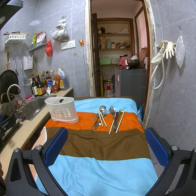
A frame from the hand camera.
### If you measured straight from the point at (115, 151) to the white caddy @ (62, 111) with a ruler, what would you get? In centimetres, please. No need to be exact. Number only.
32

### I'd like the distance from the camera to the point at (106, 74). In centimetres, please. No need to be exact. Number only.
218

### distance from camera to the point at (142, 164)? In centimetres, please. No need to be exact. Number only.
23

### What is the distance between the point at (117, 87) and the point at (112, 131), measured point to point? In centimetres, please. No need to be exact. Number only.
124

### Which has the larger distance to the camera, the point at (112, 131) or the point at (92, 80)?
point at (92, 80)

